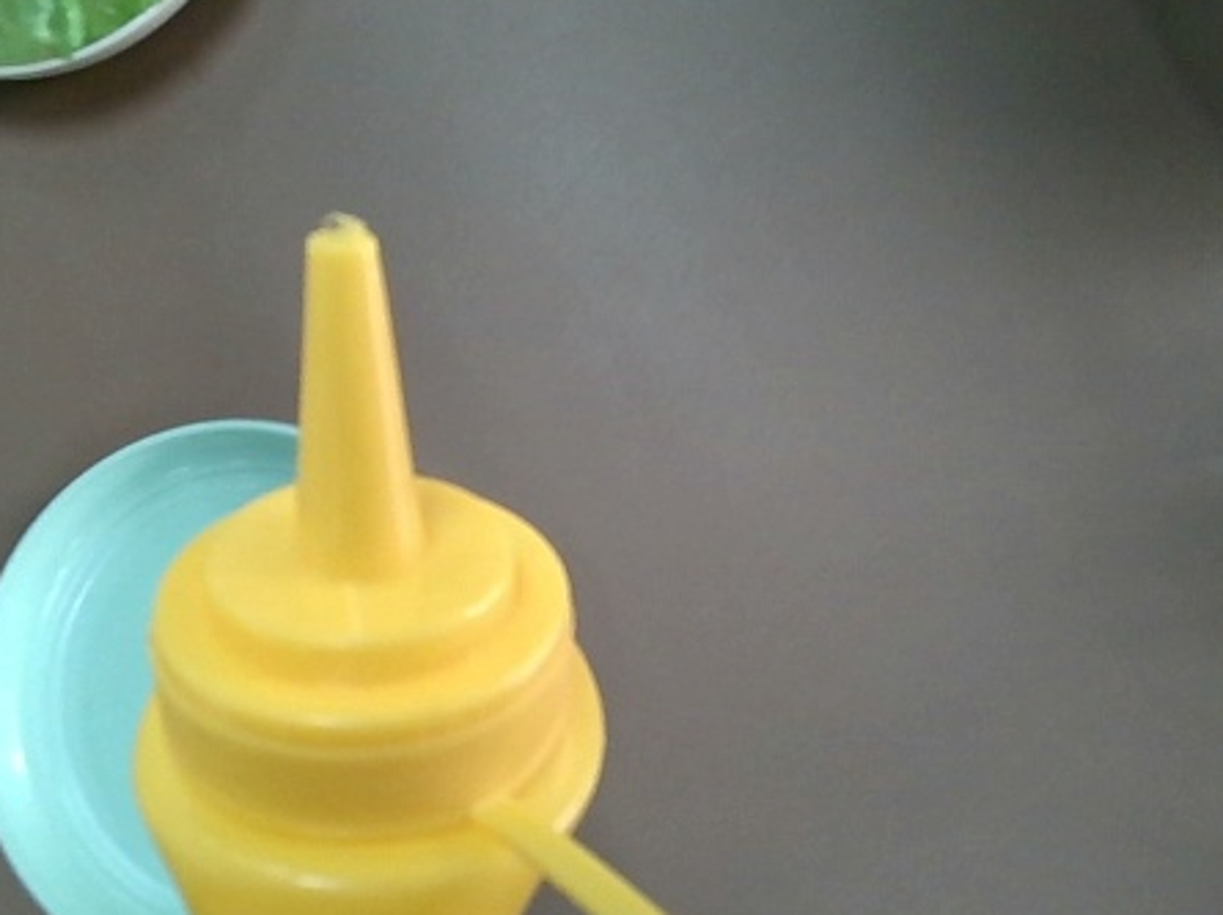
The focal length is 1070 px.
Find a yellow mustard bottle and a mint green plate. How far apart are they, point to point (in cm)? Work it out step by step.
Yellow mustard bottle: pixel (372, 671), depth: about 8.4 cm
Mint green plate: pixel (61, 658), depth: about 40.1 cm
Difference across the image: about 15.2 cm
Depth difference = 40.1 - 8.4 = 31.7 cm
Distance = sqrt(difference across the image^2 + depth difference^2) = sqrt(15.2^2 + 31.7^2) = 35.2 cm
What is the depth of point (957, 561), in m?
0.35
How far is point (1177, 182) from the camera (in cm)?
34.8
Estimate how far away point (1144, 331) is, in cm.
34.6
